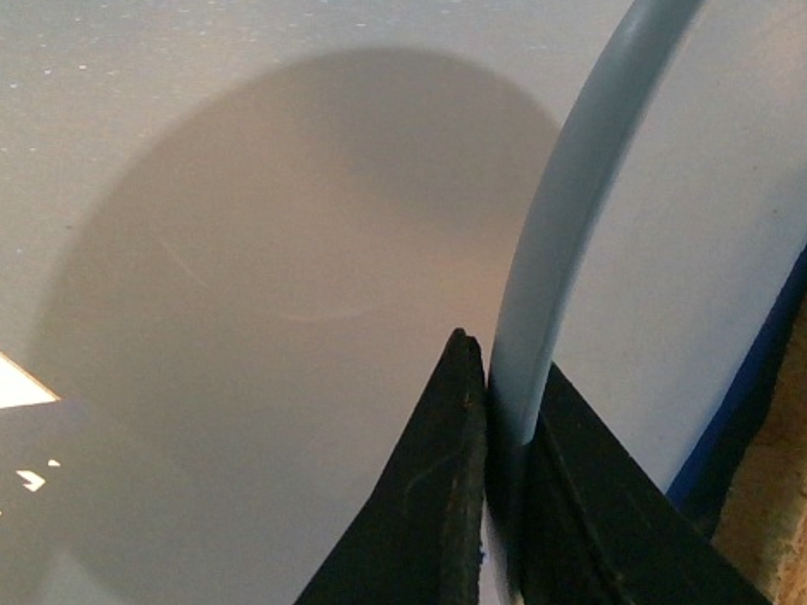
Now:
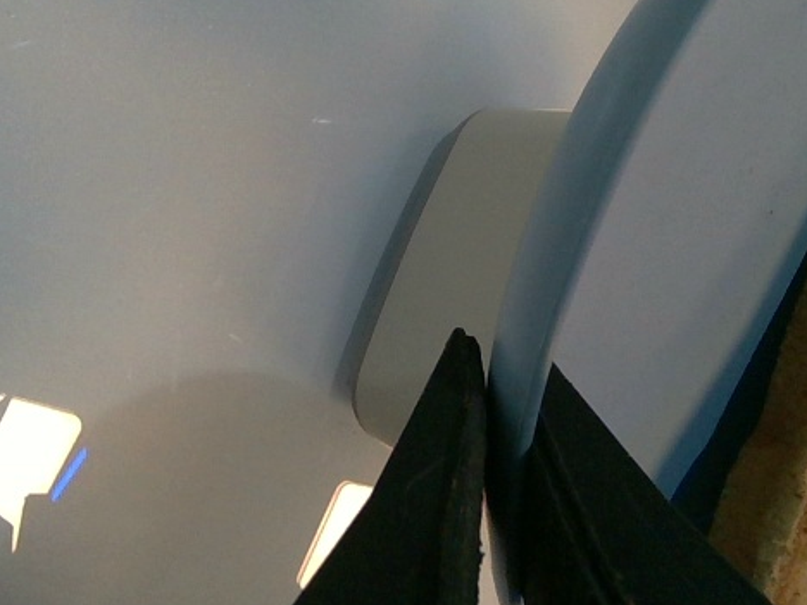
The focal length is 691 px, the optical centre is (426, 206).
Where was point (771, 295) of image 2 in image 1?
moved
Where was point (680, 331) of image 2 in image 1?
moved
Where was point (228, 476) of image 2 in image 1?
out of view
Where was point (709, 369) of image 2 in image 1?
moved
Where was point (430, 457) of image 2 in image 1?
on the gripper
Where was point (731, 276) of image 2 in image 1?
moved
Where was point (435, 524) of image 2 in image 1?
on the gripper
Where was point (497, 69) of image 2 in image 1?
out of view
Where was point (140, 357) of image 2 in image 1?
out of view
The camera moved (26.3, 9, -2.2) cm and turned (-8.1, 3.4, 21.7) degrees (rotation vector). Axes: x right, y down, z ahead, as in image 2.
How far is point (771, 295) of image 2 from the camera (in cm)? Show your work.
Same point in image 1: it moved, so can't triangulate
Estimated depth ≈ 14.5 cm
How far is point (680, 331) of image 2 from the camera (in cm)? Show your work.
Same point in image 1: it moved, so can't triangulate
Estimated depth ≈ 12.9 cm
